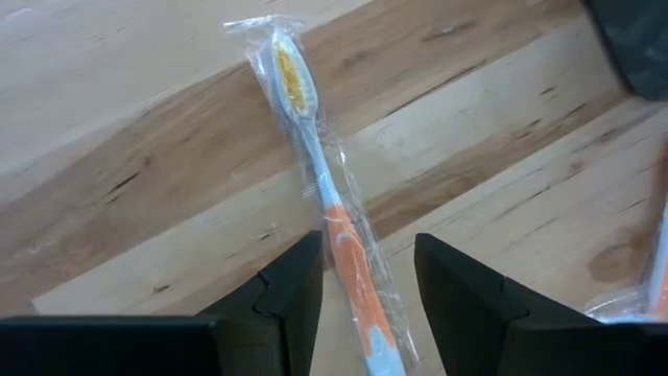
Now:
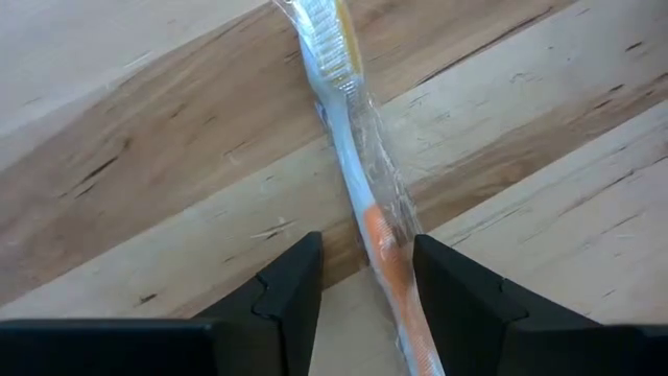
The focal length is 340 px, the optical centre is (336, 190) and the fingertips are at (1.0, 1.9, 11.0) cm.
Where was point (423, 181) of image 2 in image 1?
[386, 193]
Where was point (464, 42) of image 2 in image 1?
[418, 85]
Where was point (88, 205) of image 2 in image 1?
[113, 211]
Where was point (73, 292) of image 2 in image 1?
[99, 284]
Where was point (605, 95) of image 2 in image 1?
[527, 128]
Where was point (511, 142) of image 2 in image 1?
[455, 163]
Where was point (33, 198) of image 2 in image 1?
[68, 207]
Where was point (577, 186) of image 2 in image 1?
[506, 198]
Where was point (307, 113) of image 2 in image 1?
[293, 140]
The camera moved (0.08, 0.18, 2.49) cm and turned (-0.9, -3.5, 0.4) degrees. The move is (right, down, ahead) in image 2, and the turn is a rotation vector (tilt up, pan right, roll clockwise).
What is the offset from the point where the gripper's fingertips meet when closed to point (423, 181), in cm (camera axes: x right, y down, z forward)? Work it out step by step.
In image 1: (386, 193)
Lens distortion: small
With the camera's turn undone = (386, 193) rotated by (0.9, 3.5, -0.4) degrees = (407, 187)
Parallax in x = 407 - 423 = -16 px
Pixels from centre = 407 - 336 = 71 px
Depth = (focal length * move right - pixels from centre * move ahead) / parallax = (340 * 0.08 - 71 * 2.49) / (-16) = (27.2 - 176.79) / (-16) = -149.59 / (-16) = 9.3 cm
Right of the camera = (x - centre x) * depth / focal length = (423 - 336) * 9.3 / 340 = 2.4 cm
Down from the camera = (y - centre y) * depth / focal length = (181 - 190) * 9.3 / 340 = -0.2 cm
From the fingertips = (right, down, depth) - fingertips = (2.4, -0.2, 9.3) - (1.0, 1.9, 11.0) = (1.4, -2.1, -1.7) cm
Would closing now pinch that exact spot? no
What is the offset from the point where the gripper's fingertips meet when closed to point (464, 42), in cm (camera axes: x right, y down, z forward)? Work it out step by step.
In image 1: (418, 85)
Lens distortion: small
With the camera's turn undone = (418, 85) rotated by (0.9, 3.5, -0.4) degrees = (440, 77)
Parallax in y = 77 - 42 = 35 px
Pixels from centre = 77 - 190 = -113 px
Depth = (focal length * move down - pixels from centre * move ahead) / parallax = (340 * 0.18 - (-113) * 2.49) / 35 = (61.2 - (-281.37)) / 35 = 342.57 / 35 = 9.8 cm
Right of the camera = (x - centre x) * depth / focal length = (464 - 336) * 9.8 / 340 = 3.7 cm
Down from the camera = (y - centre y) * depth / focal length = (42 - 190) * 9.8 / 340 = -4.3 cm
From the fingertips = (right, down, depth) - fingertips = (3.7, -4.3, 9.8) - (1.0, 1.9, 11.0) = (2.7, -6.2, -1.2) cm
Would closing now pinch that exact spot? no
